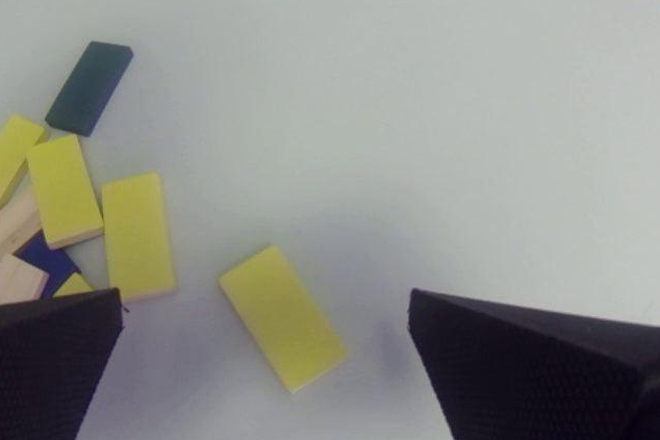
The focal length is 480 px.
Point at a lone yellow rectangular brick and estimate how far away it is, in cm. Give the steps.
Position in the image: (281, 317)
Edges: (252, 337), (313, 297)
Span in pixels = sqrt((313 - 252)^2 + (337 - 297)^2) = 73 px
True span ≈ 2.2 cm
Depth = focal length * true span / span in pixels = 480 * 2.2 / 73 = 14.5 cm
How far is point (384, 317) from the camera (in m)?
0.14
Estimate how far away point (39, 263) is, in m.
0.15
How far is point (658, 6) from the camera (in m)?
0.19
